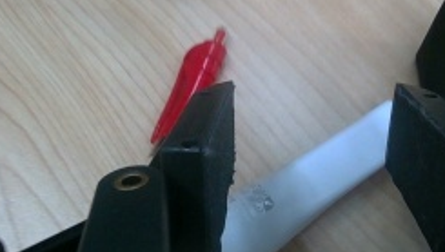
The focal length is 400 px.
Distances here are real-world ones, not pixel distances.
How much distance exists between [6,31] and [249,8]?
10.9 centimetres

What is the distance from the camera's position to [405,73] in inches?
6.92

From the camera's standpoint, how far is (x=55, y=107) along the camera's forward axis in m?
0.17

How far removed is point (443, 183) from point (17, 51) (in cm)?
17.3

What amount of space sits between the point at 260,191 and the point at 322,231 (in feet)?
0.11

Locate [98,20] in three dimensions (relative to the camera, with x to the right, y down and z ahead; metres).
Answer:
(-0.056, -0.049, 0.186)

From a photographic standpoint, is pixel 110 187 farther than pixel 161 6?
No

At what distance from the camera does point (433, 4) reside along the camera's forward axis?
19.4cm

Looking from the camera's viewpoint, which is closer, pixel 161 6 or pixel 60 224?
pixel 60 224

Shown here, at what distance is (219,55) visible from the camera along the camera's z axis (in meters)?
0.17

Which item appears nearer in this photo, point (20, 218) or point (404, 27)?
point (20, 218)

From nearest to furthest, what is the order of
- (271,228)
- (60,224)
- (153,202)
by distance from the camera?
(153,202)
(271,228)
(60,224)

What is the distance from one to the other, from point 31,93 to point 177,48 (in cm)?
6.1

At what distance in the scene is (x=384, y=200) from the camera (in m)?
0.15

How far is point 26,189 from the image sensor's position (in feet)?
0.51

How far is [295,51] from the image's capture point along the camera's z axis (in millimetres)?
181

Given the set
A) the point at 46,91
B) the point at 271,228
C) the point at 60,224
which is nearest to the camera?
the point at 271,228

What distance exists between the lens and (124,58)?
0.582 feet

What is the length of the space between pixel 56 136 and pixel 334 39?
0.420 feet

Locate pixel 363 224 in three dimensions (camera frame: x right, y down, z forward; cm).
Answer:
(5.4, 3.7, 14.8)

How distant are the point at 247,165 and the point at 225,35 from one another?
0.211 feet

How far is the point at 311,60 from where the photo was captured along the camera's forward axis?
17.8 cm

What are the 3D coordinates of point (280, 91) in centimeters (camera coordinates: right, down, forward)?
(2.6, -1.5, 17.2)
